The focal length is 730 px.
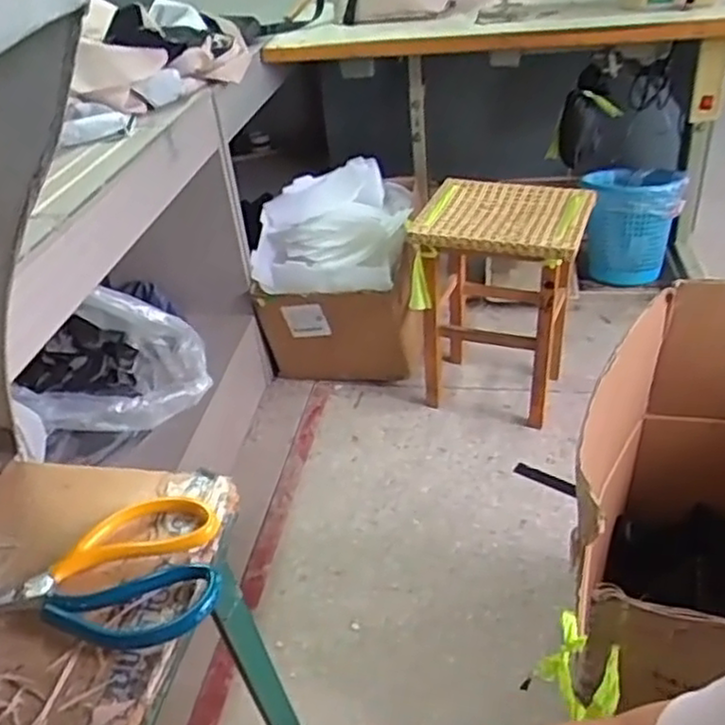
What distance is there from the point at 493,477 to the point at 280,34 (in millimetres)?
1171

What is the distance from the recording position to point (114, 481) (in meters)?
0.541

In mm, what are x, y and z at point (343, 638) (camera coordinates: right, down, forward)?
(-34, 491, 1295)

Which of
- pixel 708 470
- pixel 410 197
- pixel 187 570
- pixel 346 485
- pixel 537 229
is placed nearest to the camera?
pixel 187 570

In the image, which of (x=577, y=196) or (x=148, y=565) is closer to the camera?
(x=148, y=565)

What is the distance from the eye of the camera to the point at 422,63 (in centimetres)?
174.2

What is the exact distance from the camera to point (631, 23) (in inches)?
61.81

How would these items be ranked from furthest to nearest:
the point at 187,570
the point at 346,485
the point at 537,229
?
the point at 346,485, the point at 537,229, the point at 187,570

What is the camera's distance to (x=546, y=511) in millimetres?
1488

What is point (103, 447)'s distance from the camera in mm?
1266

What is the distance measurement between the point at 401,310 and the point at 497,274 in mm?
435

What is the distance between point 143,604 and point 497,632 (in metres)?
0.967

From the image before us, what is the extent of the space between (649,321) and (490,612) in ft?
2.014

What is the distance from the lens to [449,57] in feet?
5.533

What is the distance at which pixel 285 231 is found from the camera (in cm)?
185.2

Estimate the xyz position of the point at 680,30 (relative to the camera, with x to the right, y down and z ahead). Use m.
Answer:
(0.662, -0.691, 1.517)

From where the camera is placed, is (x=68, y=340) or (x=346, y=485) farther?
(x=346, y=485)

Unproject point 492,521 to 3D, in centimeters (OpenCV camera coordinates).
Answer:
(26.5, 32.5, 148.2)

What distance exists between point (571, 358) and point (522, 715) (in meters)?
0.975

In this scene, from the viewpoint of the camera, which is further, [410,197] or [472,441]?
[410,197]

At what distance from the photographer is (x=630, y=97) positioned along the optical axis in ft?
6.169

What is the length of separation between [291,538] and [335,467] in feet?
0.749

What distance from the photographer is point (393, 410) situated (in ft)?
5.909
